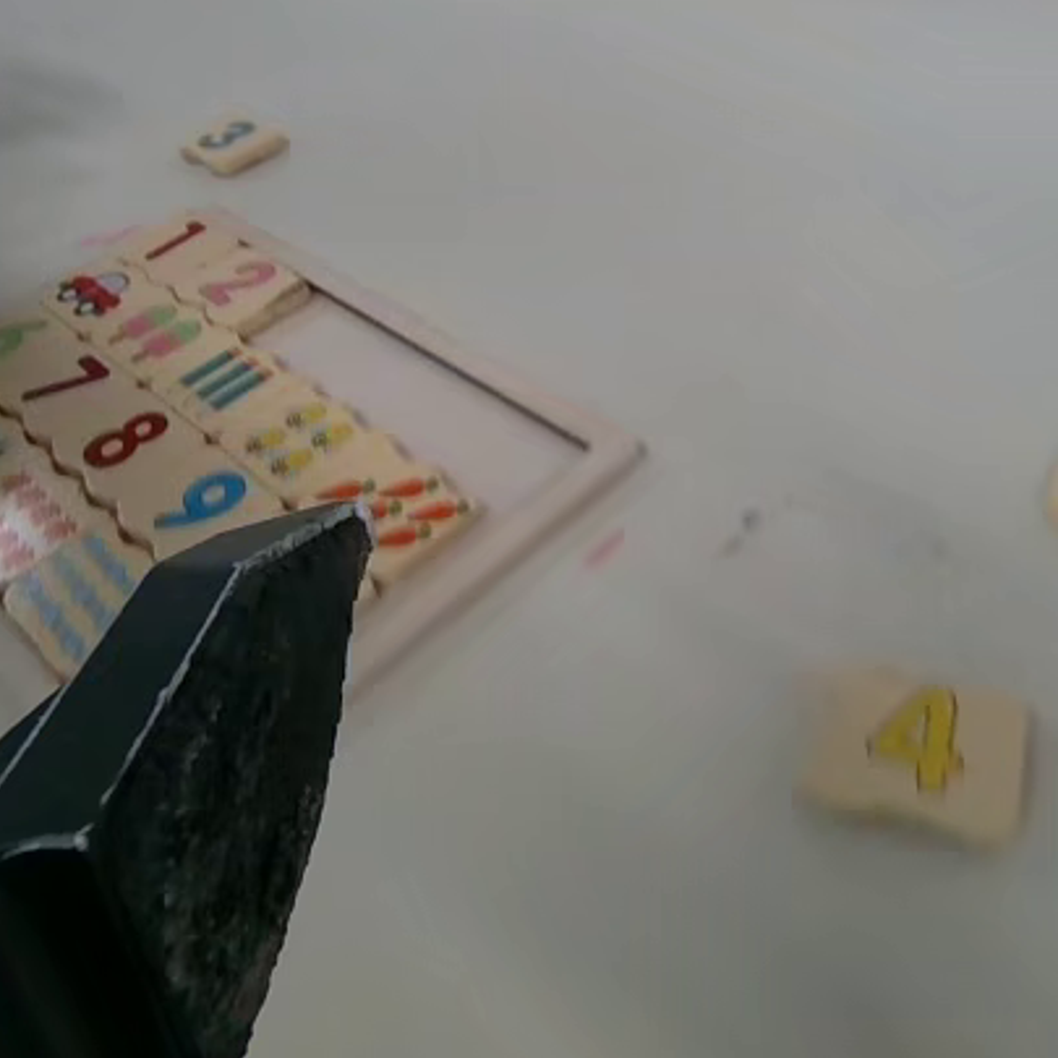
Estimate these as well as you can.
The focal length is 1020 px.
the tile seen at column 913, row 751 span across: 0.034 meters
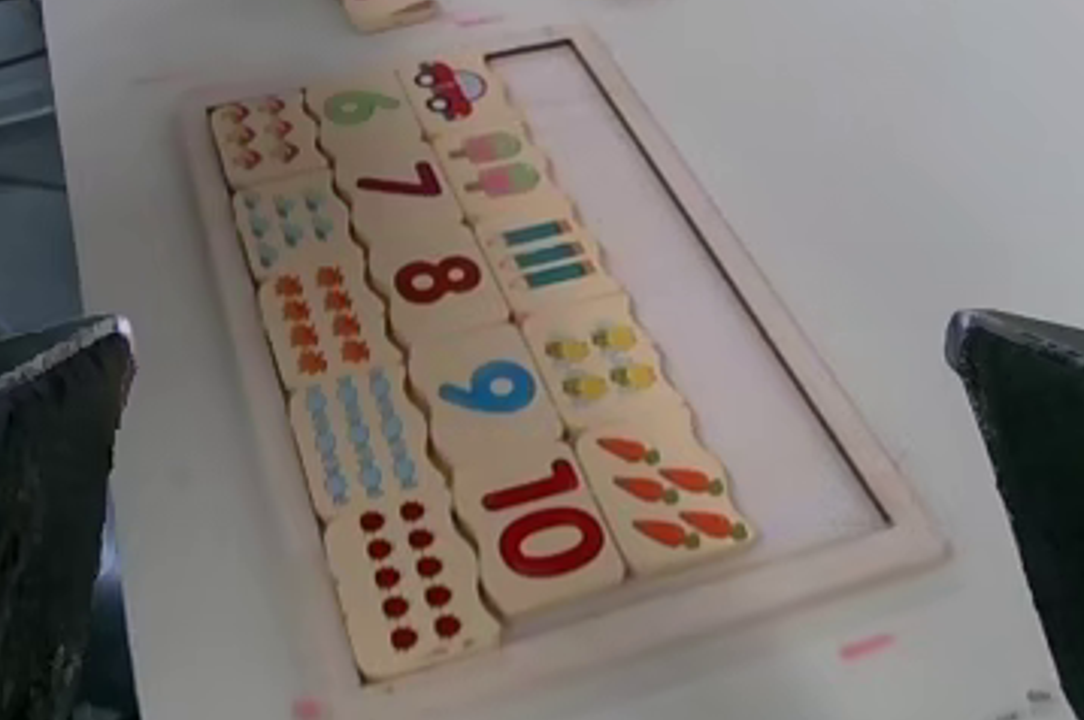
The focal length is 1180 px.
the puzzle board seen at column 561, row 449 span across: 0.128 meters
